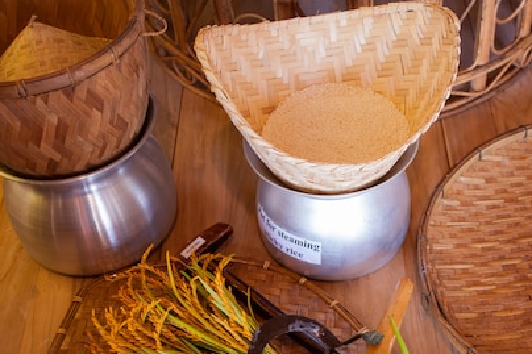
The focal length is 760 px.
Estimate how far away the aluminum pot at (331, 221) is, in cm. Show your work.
Endpoints: (243, 152), (417, 152)
Physical span ≈ 26.3 cm
Span in pixels = 417 - 243 = 174 px
Depth = focal length * physical span / span in pixels = 760 * 26.3 / 174 = 114.9 cm
